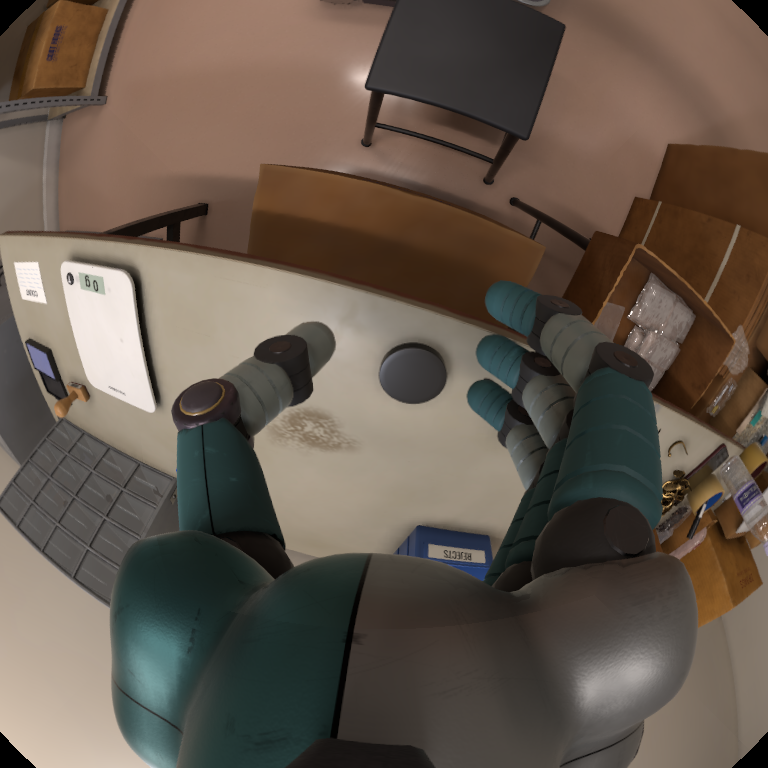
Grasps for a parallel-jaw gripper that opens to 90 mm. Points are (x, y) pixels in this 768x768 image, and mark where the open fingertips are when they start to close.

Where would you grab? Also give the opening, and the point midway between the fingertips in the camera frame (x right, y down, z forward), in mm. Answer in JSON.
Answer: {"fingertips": [[368, 370], [457, 373]], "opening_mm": 89, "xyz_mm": [29, -12, 307]}

